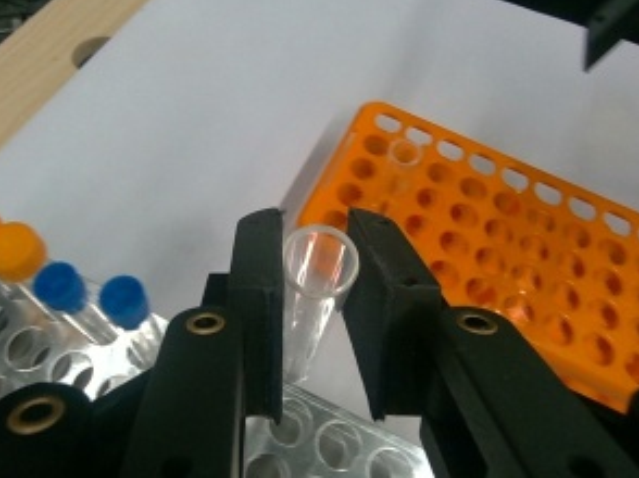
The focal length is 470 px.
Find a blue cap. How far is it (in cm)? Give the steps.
Location: (124, 300)
Edge pixels: (108, 282), (145, 319)
Size in the image = √((145 - 108)² + (319 - 282)²) = 52 px
Real size ≈ 1.9 cm
Distance from the camera = focal length × real size / size in the image = 470 × 1.9 / 52 = 17.2 cm
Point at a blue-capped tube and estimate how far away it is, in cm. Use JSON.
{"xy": [64, 290], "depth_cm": 17.1}
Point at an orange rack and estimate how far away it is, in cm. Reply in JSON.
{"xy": [603, 281], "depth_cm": 28.1}
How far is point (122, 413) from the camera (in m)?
0.063
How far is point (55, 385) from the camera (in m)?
0.061
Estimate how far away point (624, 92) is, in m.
0.418
